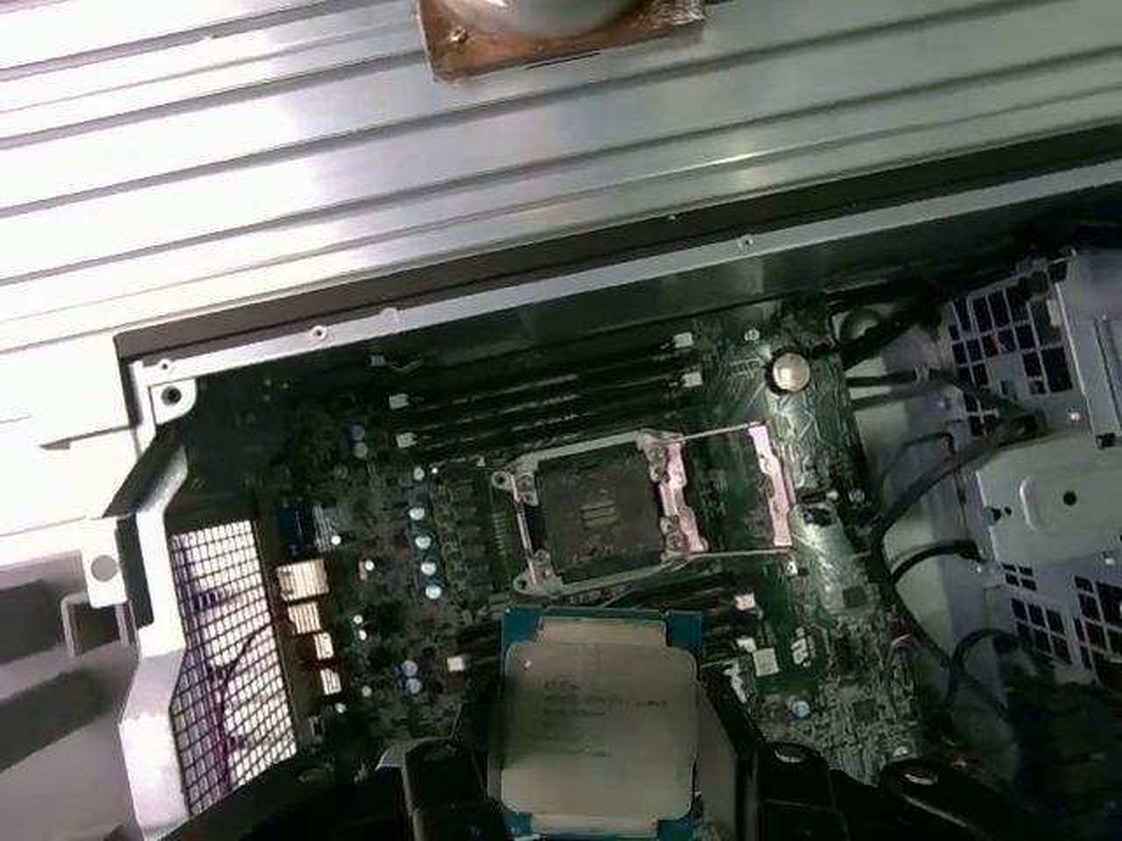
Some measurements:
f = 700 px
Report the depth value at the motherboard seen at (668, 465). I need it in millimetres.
359 mm.
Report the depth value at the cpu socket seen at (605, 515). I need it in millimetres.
363 mm.
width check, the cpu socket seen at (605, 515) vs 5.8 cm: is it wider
Yes.
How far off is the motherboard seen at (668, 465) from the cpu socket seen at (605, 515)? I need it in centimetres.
Close to 4 cm.
